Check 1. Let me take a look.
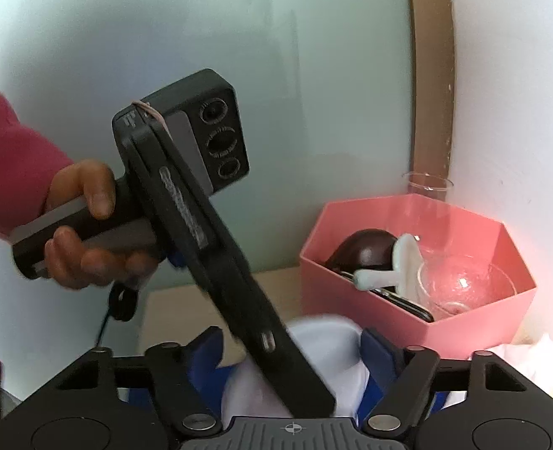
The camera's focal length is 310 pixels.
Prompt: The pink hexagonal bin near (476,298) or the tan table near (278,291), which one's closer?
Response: the pink hexagonal bin

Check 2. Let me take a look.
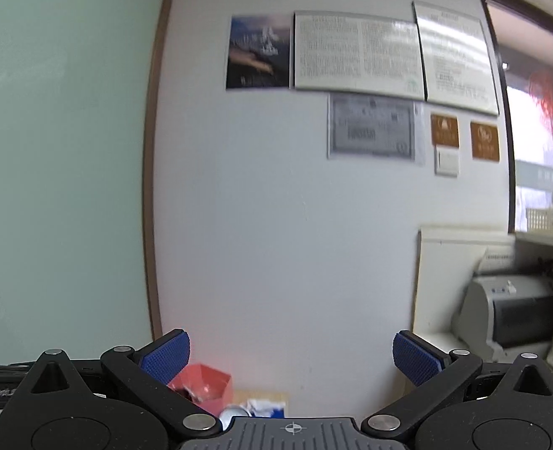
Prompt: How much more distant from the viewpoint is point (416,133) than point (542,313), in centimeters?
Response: 27.3 centimetres

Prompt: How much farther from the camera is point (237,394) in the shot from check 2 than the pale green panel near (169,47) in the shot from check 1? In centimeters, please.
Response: 59.1 centimetres

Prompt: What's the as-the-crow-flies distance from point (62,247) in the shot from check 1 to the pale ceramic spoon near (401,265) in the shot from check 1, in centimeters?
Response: 29.0 centimetres

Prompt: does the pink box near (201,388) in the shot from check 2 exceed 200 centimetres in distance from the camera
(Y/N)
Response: N

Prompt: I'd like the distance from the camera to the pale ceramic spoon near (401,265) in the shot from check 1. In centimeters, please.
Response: 29.5 centimetres

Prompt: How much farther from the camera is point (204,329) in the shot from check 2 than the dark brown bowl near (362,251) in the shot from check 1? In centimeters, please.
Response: 62.8 centimetres

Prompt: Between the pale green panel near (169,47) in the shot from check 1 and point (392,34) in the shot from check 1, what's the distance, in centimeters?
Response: 29.1 centimetres

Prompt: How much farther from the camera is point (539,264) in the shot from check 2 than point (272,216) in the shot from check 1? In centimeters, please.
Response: 43.3 centimetres

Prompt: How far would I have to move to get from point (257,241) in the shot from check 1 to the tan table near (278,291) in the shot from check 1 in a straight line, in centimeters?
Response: 8.0 centimetres

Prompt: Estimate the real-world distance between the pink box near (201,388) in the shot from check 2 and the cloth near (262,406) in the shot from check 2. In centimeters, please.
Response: 21.6 centimetres

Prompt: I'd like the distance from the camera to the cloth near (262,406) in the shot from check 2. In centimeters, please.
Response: 84.9 centimetres

